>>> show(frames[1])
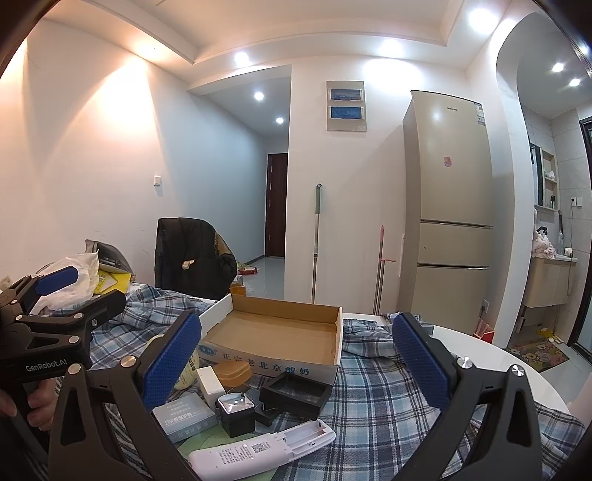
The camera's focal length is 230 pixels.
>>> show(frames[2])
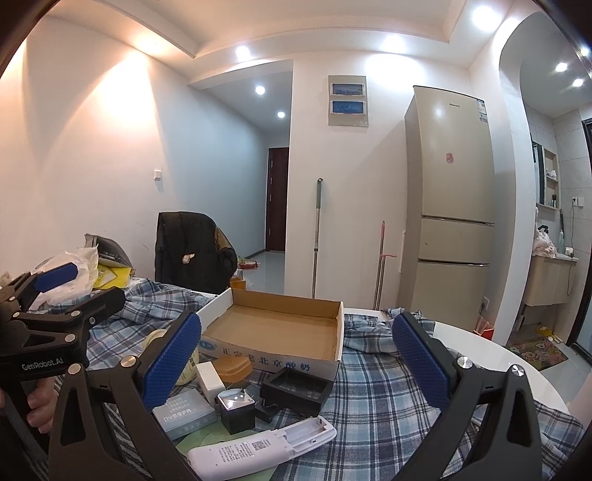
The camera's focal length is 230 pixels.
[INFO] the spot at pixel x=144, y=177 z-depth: 5 ft
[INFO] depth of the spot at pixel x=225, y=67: 6 ft
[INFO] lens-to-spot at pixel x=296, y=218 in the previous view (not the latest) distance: 6 ft
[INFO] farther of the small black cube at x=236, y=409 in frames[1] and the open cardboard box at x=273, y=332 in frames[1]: the open cardboard box
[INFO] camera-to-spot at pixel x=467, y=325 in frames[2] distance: 4 ft
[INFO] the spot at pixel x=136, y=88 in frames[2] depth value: 4 ft
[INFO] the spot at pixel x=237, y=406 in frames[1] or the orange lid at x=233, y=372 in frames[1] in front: the spot at pixel x=237, y=406 in frames[1]
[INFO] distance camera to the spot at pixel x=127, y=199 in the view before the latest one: 5 ft
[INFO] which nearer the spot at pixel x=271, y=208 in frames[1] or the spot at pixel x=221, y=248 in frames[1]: the spot at pixel x=221, y=248 in frames[1]
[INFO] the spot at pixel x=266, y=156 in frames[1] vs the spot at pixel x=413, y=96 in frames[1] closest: the spot at pixel x=413, y=96 in frames[1]
